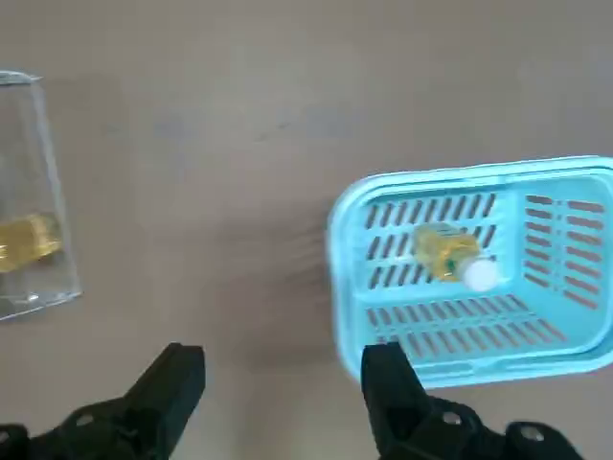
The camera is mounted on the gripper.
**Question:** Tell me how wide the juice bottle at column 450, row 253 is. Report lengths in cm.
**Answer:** 6.3

